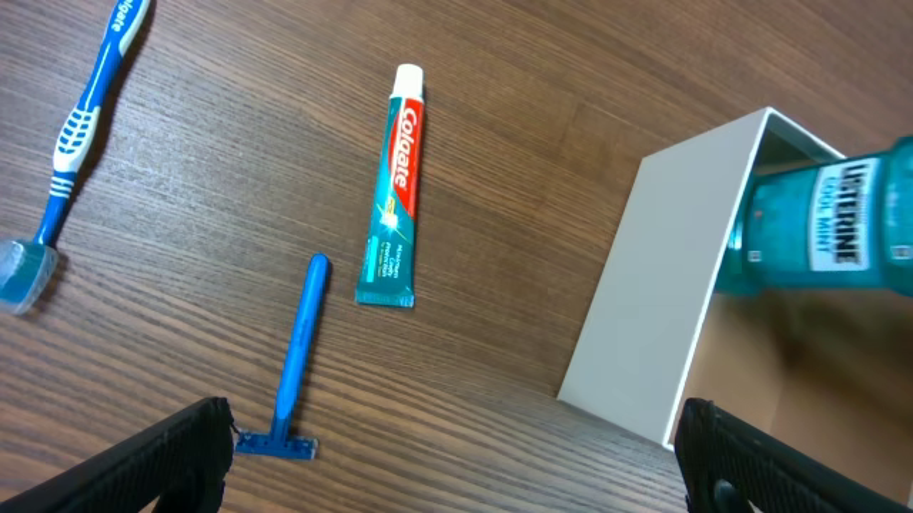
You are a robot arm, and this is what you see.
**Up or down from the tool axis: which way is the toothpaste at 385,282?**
down

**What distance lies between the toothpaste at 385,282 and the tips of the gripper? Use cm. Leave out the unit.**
18.0

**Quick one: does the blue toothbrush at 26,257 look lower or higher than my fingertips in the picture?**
higher

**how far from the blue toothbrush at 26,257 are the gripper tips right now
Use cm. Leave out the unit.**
24.1

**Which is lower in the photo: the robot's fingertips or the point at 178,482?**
the point at 178,482

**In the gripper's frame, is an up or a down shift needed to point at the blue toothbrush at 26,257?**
down

